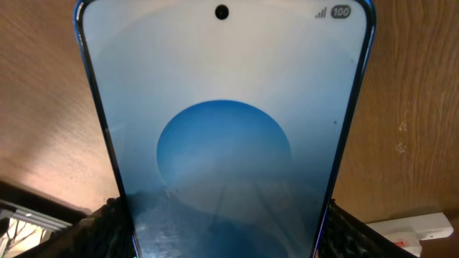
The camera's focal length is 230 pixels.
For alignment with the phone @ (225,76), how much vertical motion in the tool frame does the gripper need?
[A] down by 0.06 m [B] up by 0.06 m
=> B
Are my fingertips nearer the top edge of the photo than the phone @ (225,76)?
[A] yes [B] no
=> B
